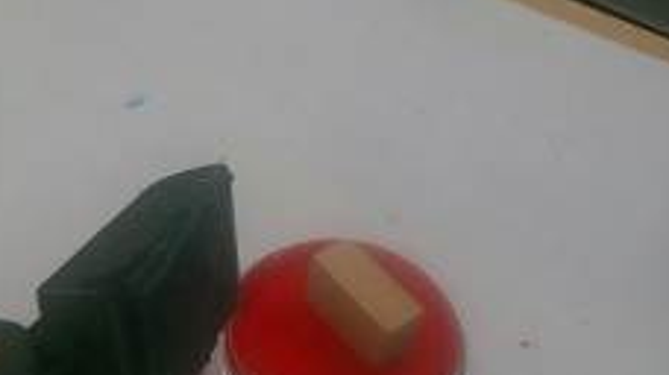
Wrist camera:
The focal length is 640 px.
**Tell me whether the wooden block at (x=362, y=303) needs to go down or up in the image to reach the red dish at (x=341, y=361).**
down

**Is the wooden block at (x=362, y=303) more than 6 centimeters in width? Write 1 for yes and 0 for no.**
0

